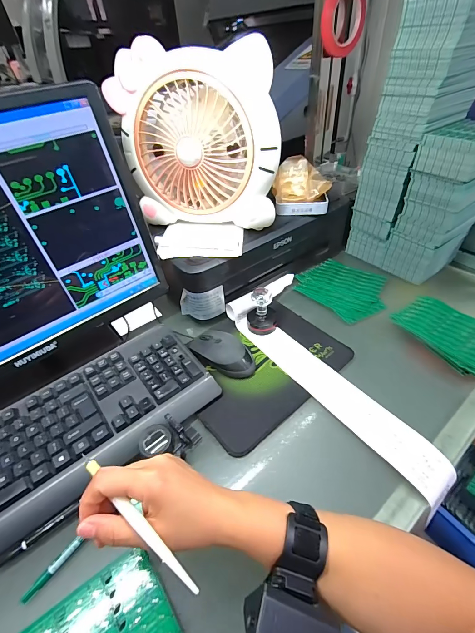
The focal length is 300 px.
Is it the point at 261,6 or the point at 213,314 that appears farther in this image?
the point at 261,6

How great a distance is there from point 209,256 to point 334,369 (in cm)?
26.6

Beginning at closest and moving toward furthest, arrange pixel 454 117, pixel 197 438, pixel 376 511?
pixel 376 511, pixel 197 438, pixel 454 117

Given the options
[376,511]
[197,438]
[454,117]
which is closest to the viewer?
[376,511]

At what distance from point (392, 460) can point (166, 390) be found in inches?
11.71

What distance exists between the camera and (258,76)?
1.368 feet

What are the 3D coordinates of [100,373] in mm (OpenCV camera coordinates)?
(-201, 83, 446)

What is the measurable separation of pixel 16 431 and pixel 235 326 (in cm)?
34.5

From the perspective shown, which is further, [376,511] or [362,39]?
[362,39]

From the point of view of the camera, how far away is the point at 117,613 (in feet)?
0.915

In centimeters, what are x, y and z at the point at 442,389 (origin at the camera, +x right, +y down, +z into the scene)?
(30.1, 10.7, 44.5)

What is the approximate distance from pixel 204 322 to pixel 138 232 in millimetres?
195

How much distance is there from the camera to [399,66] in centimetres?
46.2

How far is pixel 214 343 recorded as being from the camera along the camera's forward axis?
0.480 m

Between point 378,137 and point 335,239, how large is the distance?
202mm

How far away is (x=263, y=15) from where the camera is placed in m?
2.004

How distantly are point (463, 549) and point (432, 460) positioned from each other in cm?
66.4

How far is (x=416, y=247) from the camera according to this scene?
57.5 centimetres

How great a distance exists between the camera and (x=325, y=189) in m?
0.583

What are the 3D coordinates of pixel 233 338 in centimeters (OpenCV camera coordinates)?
(-0.7, 3.5, 47.7)

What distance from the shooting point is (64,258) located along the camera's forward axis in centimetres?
41.7

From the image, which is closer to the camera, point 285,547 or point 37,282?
point 285,547

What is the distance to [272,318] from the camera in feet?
1.766
